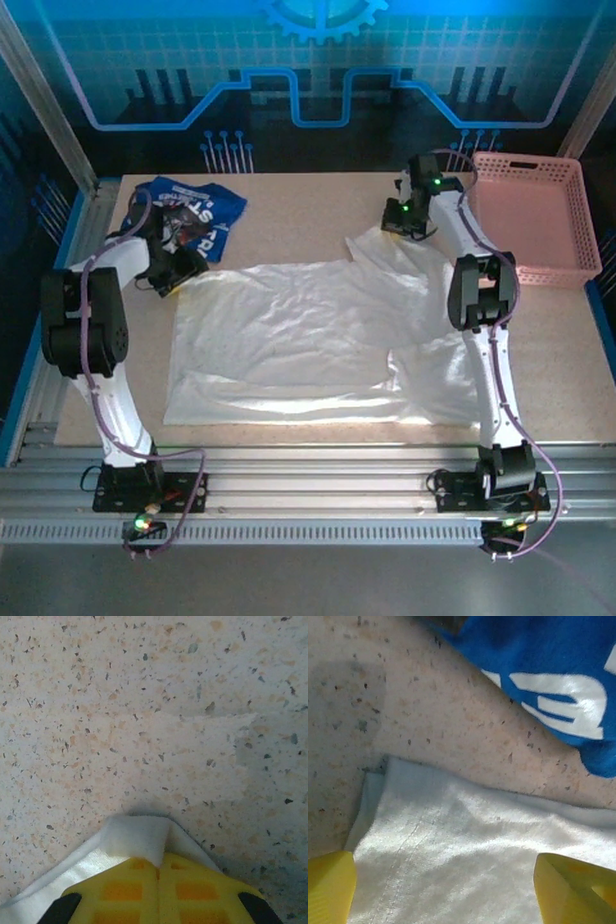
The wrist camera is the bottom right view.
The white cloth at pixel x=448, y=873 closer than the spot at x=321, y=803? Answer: No
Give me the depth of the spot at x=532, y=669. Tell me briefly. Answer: It's 0.082 meters away.
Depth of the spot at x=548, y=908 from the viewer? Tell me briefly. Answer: That's 0.086 meters.
